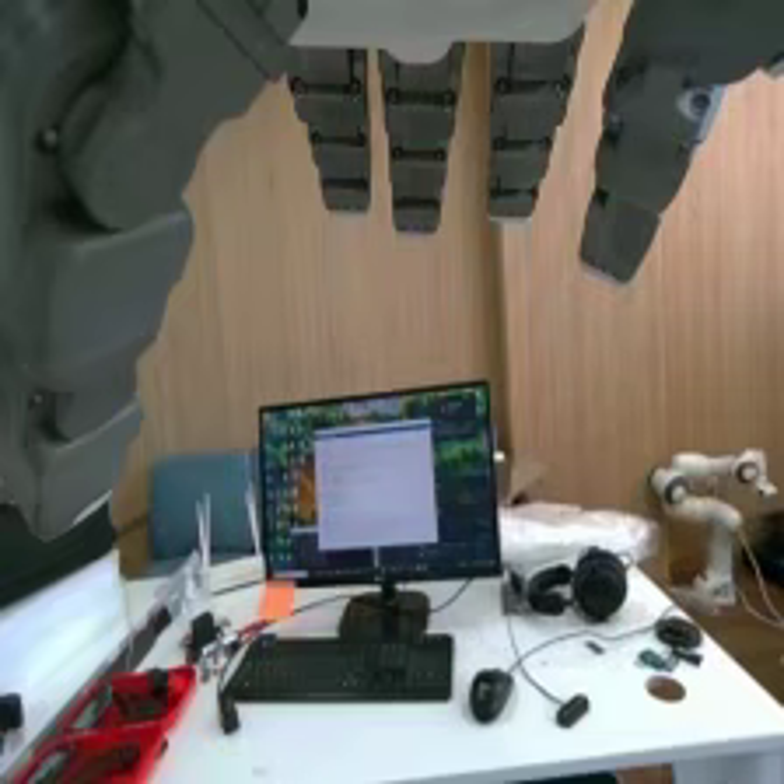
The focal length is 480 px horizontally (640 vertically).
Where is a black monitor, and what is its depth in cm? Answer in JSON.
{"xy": [390, 488], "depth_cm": 109.0}
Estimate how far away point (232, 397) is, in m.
2.916
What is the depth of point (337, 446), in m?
1.115
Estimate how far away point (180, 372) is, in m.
2.905
